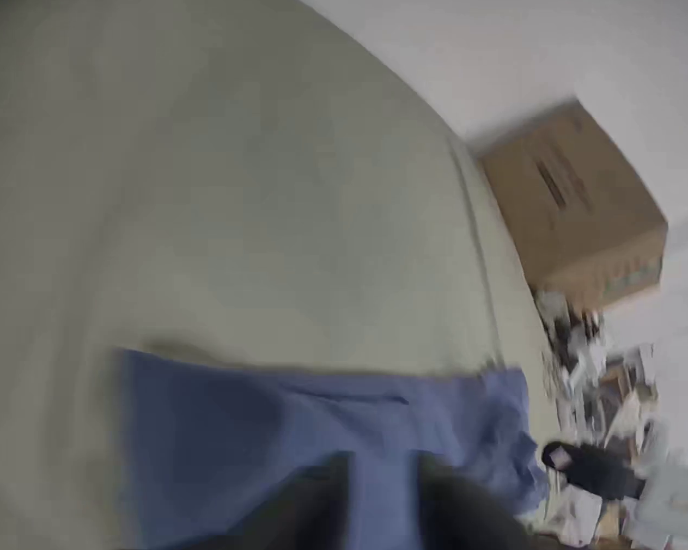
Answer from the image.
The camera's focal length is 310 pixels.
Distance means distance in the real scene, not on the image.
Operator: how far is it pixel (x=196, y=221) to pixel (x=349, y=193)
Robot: 18.0 centimetres.
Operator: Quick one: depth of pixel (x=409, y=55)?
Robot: 78.9 centimetres.
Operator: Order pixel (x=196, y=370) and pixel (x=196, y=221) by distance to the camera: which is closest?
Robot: Pixel (x=196, y=370).
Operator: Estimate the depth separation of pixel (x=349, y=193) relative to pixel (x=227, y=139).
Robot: 8.4 centimetres.
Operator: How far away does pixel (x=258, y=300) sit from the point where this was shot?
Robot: 19.9 centimetres.
